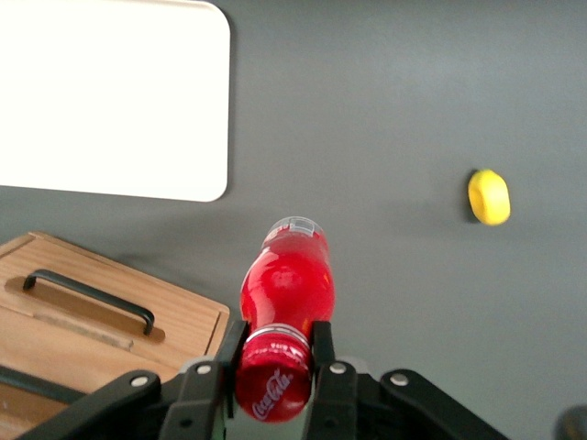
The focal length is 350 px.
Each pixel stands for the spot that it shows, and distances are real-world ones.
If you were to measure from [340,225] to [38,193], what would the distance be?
46.8cm

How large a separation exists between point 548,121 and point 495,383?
0.500m

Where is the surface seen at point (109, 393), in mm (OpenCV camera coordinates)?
(-52, 48, 97)

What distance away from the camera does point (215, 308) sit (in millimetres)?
588

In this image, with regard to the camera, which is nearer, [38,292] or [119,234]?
[38,292]

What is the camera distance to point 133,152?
20.14 inches

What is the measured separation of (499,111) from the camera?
50.3cm

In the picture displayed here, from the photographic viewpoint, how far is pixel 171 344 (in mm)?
477

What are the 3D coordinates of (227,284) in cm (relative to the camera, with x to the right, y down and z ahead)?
(-11.8, 10.8, 59.6)

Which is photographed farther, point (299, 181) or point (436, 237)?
point (436, 237)

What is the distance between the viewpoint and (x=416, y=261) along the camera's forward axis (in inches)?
23.13

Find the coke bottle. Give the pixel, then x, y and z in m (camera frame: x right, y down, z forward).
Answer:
(285,291), at (-0.006, 0.034, 0.166)

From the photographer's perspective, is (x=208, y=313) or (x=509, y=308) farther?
(x=509, y=308)

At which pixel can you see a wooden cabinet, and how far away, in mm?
(83, 316), 447 mm

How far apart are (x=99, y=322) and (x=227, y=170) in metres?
0.266

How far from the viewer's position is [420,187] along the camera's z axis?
21.32 inches

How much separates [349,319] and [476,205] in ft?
0.927

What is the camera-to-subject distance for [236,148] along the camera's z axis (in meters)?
0.515

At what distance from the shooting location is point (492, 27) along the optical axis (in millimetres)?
465

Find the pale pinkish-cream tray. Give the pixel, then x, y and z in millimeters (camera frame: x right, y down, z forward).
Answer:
[110, 96], at (-259, -171, 484)
